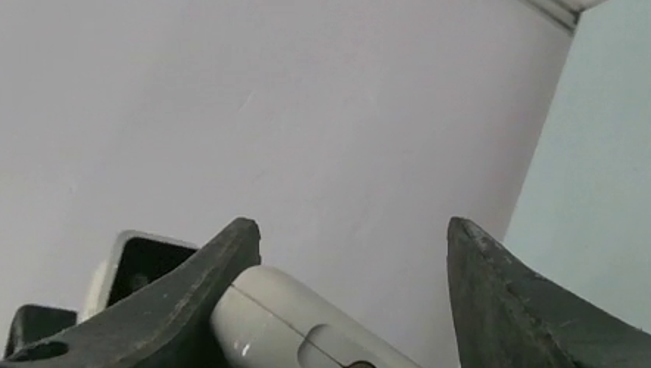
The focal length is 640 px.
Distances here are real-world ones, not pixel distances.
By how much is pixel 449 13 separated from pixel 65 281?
22.16 inches

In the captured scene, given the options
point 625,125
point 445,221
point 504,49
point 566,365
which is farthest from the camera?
point 504,49

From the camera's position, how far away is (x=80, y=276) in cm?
64.6

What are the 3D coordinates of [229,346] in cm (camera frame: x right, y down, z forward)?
(-1.3, 2.2, 8.9)

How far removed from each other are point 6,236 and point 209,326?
0.609 m

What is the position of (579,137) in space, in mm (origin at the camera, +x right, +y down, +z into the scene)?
(286, -52, 694)

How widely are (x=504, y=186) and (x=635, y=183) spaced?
0.257m

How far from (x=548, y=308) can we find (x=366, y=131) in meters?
0.683

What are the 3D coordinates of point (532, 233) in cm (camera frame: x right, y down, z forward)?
(23.0, 5.4, 69.1)

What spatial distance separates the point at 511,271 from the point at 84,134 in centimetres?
62.3

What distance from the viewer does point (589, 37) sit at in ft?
2.544

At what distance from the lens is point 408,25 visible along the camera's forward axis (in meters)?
0.804

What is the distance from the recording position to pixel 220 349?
0.312ft

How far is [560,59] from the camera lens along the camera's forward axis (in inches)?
34.76

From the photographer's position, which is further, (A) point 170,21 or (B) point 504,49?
(B) point 504,49

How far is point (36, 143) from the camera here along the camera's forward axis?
2.114 feet

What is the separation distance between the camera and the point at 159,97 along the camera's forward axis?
690 mm

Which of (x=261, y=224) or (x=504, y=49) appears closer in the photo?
(x=261, y=224)

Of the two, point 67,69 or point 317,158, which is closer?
point 67,69

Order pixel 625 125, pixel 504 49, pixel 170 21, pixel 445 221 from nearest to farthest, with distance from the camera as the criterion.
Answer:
pixel 625 125
pixel 170 21
pixel 445 221
pixel 504 49

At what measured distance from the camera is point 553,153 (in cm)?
72.9

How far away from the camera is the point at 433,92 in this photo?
0.806 metres

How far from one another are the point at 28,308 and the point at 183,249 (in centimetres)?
7.6
